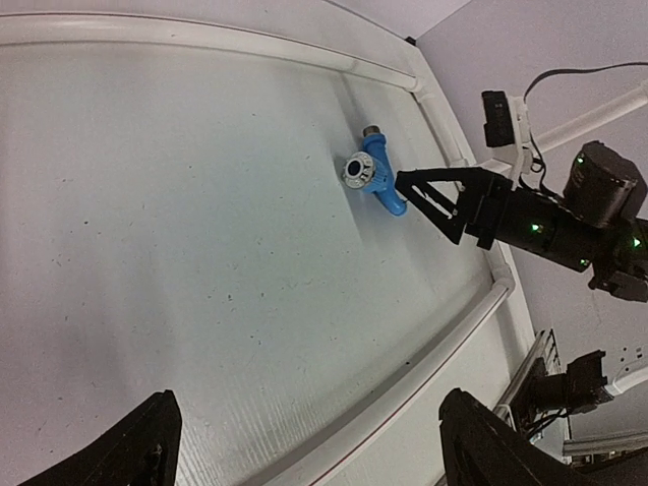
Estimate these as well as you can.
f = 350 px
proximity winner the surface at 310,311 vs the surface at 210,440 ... surface at 210,440
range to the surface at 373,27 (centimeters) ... 58.7
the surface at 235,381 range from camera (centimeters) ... 21.8
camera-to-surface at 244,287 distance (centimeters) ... 24.6
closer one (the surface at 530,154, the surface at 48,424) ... surface at 48,424
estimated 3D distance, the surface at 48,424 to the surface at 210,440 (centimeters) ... 10.3
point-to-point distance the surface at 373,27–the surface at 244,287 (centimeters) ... 59.0
